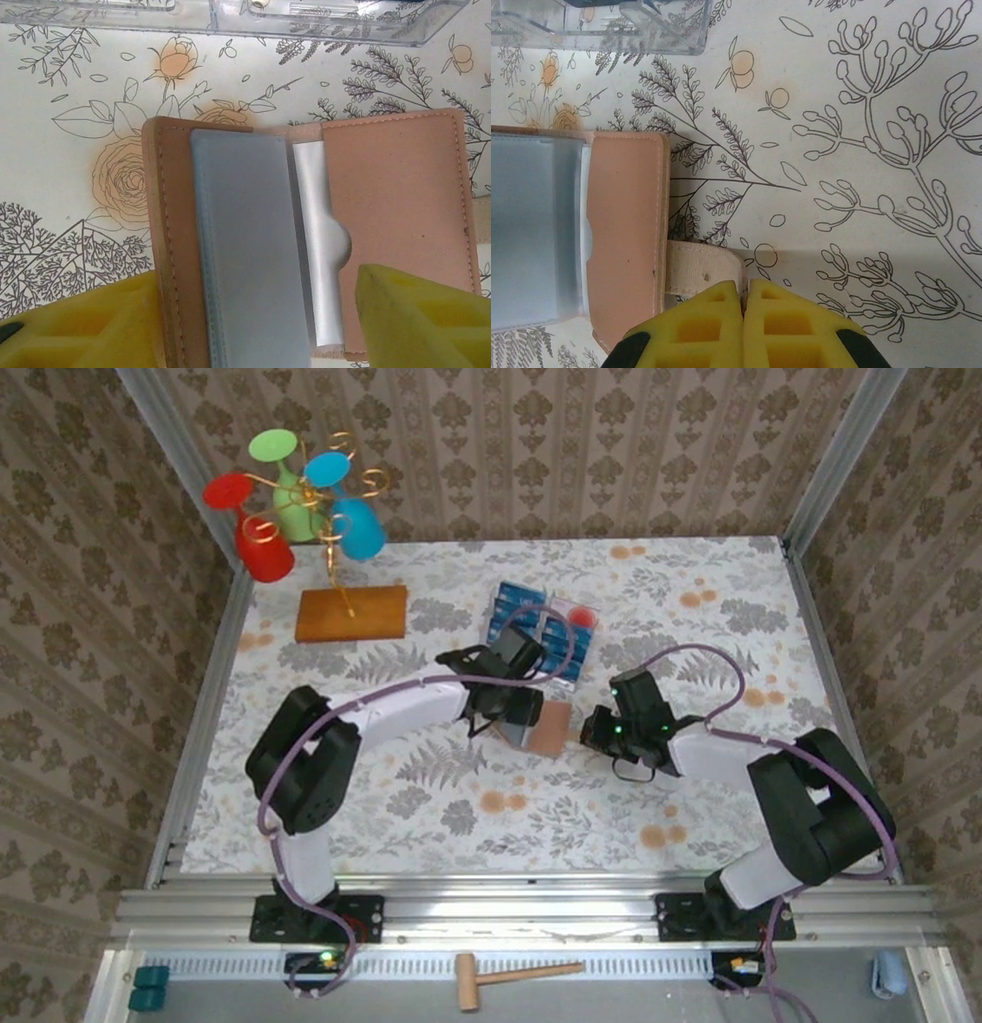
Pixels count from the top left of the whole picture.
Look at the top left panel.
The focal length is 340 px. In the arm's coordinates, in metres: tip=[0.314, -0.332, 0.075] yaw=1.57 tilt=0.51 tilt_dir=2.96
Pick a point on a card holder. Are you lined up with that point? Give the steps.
Card holder: at (397, 211)
Going straight down, the gripper lands at: (263, 273)
Error right in the image ≈ 0.061 m
Error up in the image ≈ 0.013 m
Image right, in the arm's axes = (cos(yaw), sin(yaw)) = (cos(1.57), sin(1.57)) = (0.001, 1.000)
Image up, in the arm's axes = (-sin(yaw), cos(yaw)) = (-1.000, 0.001)
Move = error right × image right + error up × image up = 0.061 × (0.001, 1.000) + 0.013 × (-1.000, 0.001) = (-0.013, 0.061) m
Target = tip + move = (0.314, -0.332) + (-0.013, 0.061) = (0.301, -0.271) m
Distance to move = √((-0.013)² + 0.061²) = 0.062 m
Lined up (within 0.02 m)? 0.062 ≥ 0.02, so no
